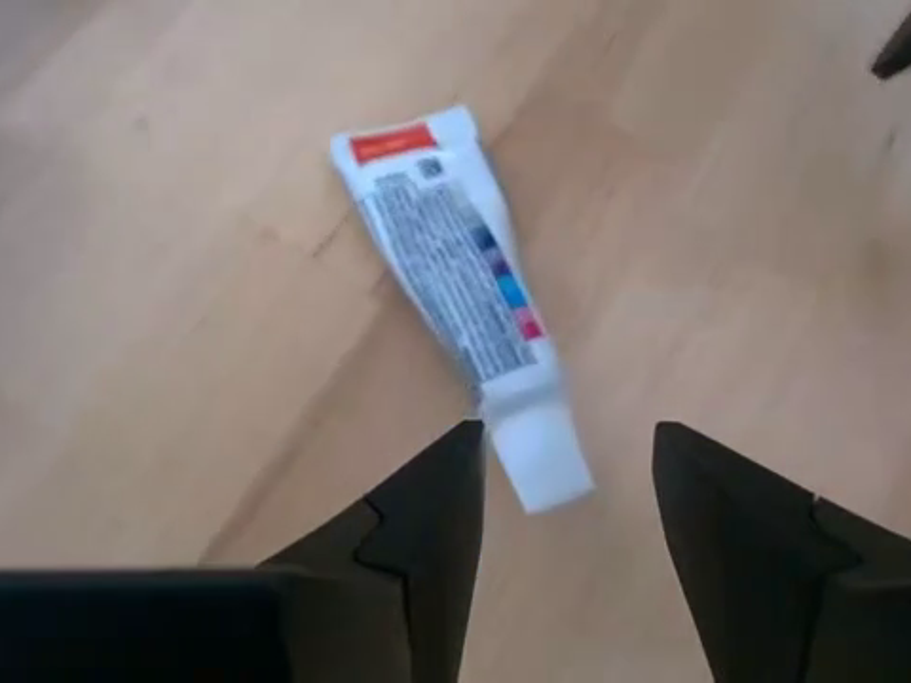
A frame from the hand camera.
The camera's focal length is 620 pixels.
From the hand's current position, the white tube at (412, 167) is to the left.
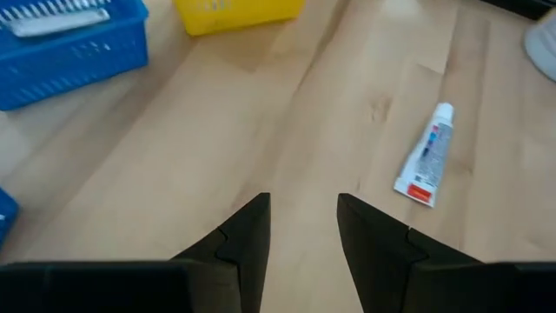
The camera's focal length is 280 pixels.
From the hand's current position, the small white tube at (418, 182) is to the right.
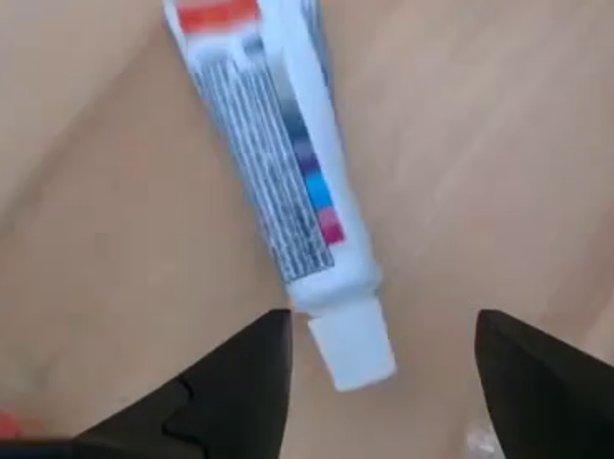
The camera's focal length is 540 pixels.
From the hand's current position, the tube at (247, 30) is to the left.
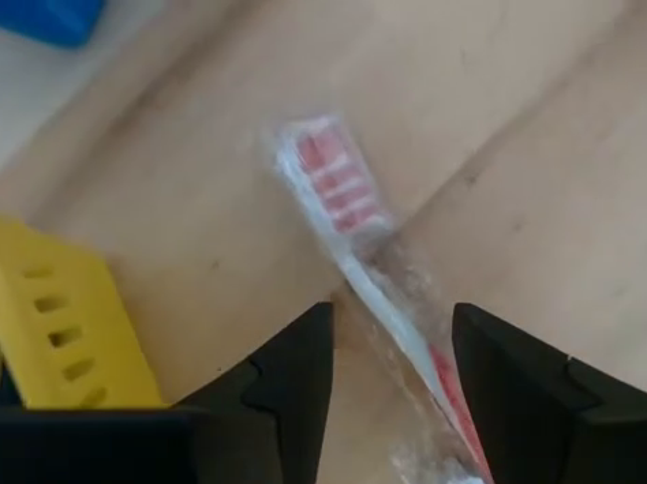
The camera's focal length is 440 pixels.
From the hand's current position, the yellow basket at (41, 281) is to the left.
